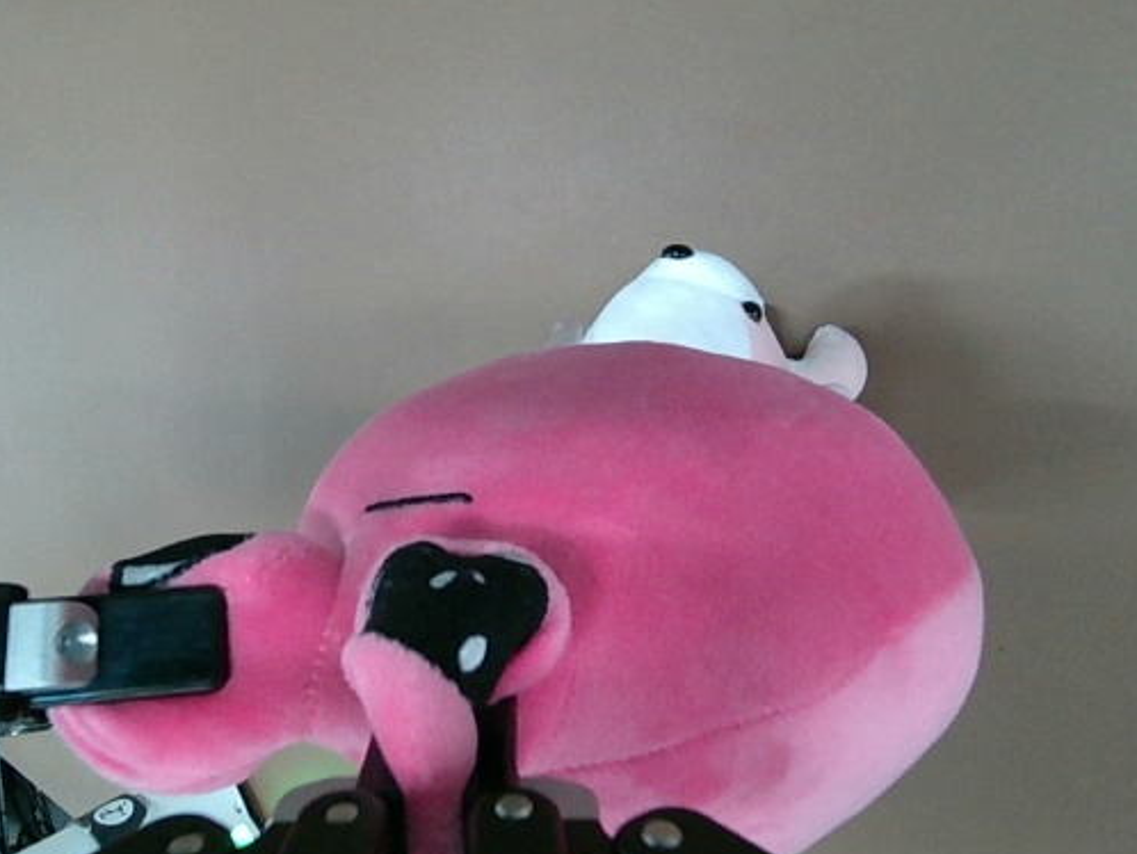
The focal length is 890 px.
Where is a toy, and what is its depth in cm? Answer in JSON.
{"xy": [672, 549], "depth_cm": 17.0}
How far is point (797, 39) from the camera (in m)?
0.481
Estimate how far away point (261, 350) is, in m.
0.816
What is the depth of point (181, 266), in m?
0.876
